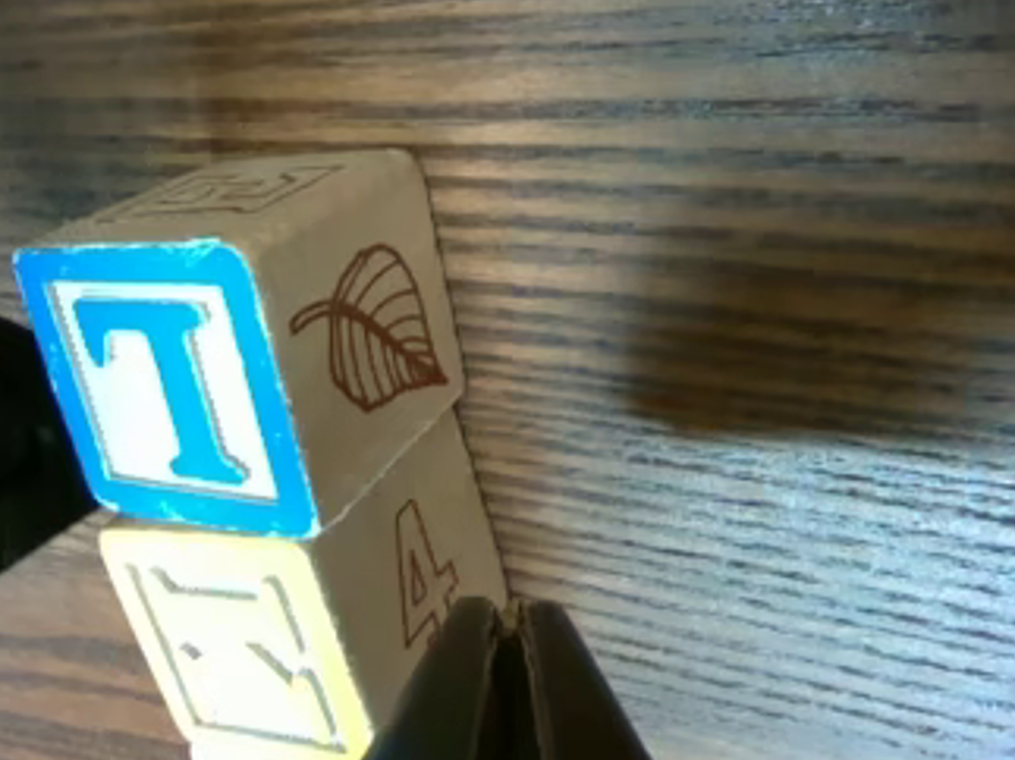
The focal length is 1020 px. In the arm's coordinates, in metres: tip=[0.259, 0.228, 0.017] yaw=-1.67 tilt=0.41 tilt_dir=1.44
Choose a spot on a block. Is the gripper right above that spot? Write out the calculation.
Block: at (243, 328)
Going straight down, the gripper lands at: (600, 494)
Error right in the image ≈ -0.023 m
Error up in the image ≈ 0.031 m
Image right, in the arm's axes = (cos(yaw), sin(yaw)) = (cos(-1.67), sin(-1.67)) = (-0.099, -0.995)
Image up, in the arm's axes = (-sin(yaw), cos(yaw)) = (0.995, -0.099)
Move = error right × image right + error up × image up = -0.023 × (-0.099, -0.995) + 0.031 × (0.995, -0.099) = (0.033, 0.020) m
New position = tip + move = (0.259, 0.228) + (0.033, 0.020) = (0.292, 0.248) m
Length of the move = √(0.033² + 0.020²) = 0.039 m
Lined up (within 0.02 m)? 0.039 ≥ 0.02, so no
